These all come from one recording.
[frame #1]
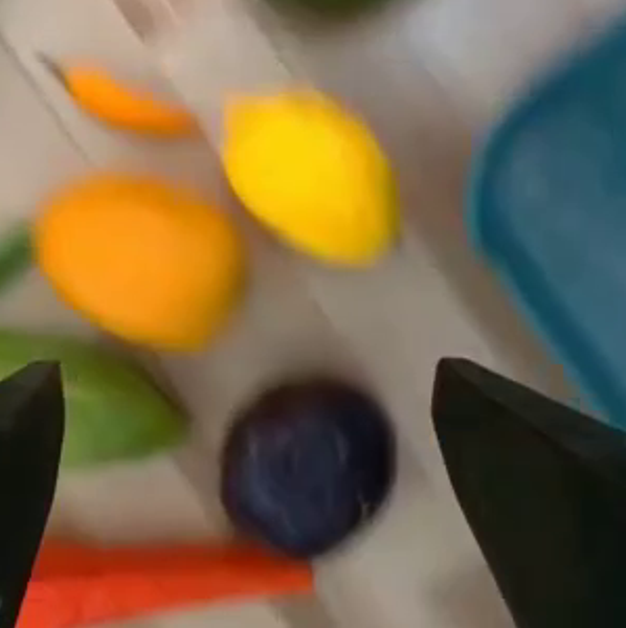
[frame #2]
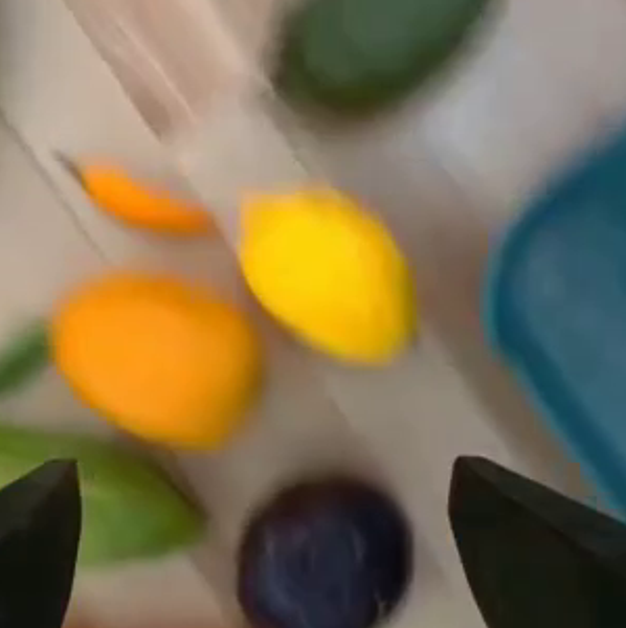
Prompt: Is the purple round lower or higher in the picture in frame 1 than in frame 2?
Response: higher

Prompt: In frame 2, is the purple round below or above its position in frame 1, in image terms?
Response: below

